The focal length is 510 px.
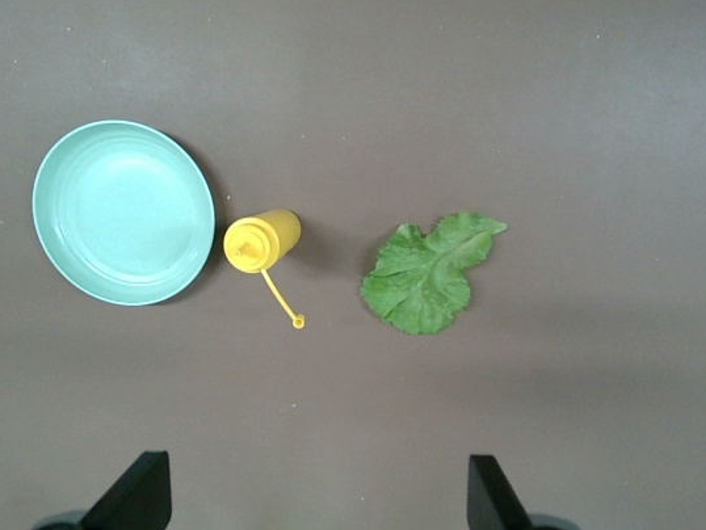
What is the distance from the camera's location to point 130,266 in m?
0.576

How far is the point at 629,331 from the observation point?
57.1 cm

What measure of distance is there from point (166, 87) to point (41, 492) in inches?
21.06

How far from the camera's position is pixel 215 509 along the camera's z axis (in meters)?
0.641

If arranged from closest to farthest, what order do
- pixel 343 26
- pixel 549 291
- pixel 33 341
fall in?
pixel 343 26, pixel 549 291, pixel 33 341

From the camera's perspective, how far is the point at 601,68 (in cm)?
52.1

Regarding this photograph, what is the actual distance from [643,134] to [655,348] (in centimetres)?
24.1

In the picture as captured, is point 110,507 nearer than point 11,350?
Yes

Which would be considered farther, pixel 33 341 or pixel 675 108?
pixel 33 341

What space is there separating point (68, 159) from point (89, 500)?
43.1 cm

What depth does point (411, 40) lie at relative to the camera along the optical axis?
524 millimetres

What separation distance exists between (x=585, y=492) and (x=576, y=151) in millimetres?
412

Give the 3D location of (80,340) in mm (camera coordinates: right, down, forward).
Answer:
(-325, 90, 604)

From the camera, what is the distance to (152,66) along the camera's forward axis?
0.540m

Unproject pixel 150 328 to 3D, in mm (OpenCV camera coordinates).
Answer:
(-239, 75, 597)

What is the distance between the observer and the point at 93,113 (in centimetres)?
55.3

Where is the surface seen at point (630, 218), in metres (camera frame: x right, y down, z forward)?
(0.302, -0.051, 0.548)

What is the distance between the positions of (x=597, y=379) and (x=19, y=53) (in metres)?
0.735

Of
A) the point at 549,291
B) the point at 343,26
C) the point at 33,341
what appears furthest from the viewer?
the point at 33,341

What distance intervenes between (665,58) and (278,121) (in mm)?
403

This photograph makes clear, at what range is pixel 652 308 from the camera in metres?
0.565

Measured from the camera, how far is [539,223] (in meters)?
0.553

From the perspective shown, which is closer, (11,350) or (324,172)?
(324,172)
